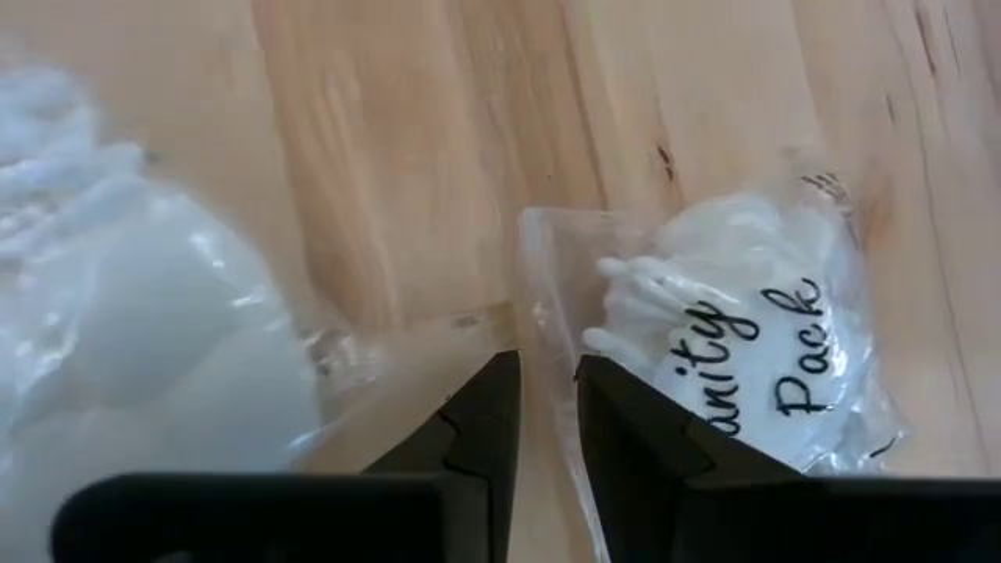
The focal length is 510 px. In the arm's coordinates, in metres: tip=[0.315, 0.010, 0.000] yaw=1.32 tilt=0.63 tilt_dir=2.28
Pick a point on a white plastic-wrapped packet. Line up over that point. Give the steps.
White plastic-wrapped packet: at (710, 296)
Going straight down, the gripper lands at: (521, 368)
Offset right in the image ≈ 0.036 m
Offset up in the image ≈ 0.016 m
Image right, in the arm's axes = (cos(yaw), sin(yaw)) = (cos(1.32), sin(1.32)) = (0.248, 0.969)
Image up, in the arm's axes = (-sin(yaw), cos(yaw)) = (-0.969, 0.248)
Move = offset right · image right + offset up · image up = 0.036 · (0.248, 0.969) + 0.016 · (-0.969, 0.248) = (-0.007, 0.039) m
Target = tip + move = (0.315, 0.010) + (-0.007, 0.039) = (0.308, 0.049) m
Length of the move = √((-0.007)² + 0.039²) = 0.040 m
Already lined up (within 0.02 m)? 0.040 ≥ 0.02, so no
